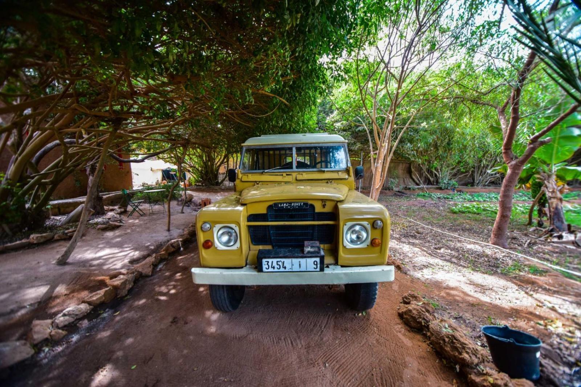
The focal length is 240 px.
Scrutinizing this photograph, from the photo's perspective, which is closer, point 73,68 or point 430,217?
point 73,68

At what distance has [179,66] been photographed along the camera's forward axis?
3.38 meters

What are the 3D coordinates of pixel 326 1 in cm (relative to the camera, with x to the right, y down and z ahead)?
(43, -233, 285)

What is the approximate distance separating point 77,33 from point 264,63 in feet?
8.72

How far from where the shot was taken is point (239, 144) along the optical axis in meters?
8.48

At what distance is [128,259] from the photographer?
4.79 metres

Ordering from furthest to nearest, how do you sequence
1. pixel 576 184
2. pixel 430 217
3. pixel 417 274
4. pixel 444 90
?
1. pixel 430 217
2. pixel 444 90
3. pixel 417 274
4. pixel 576 184

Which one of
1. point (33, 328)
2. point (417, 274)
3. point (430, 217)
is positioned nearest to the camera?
point (33, 328)

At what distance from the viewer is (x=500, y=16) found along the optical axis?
97.5 inches

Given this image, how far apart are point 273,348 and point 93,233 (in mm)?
6637

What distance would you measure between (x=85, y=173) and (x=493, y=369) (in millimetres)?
13180

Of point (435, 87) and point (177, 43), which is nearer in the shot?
point (177, 43)

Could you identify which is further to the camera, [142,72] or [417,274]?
[417,274]

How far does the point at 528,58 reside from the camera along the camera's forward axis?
211 centimetres

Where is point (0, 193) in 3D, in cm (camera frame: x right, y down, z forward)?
(-344, 0, 279)

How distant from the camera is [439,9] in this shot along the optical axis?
526cm

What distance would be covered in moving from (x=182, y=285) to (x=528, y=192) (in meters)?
11.0

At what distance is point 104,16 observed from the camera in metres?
2.04

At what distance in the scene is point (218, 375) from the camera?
6.80 ft

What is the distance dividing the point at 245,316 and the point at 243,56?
384 cm

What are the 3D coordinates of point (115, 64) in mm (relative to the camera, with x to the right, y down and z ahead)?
(-2385, -1763, 3205)

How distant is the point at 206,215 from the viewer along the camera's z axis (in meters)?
2.50

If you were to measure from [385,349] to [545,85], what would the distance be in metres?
2.54
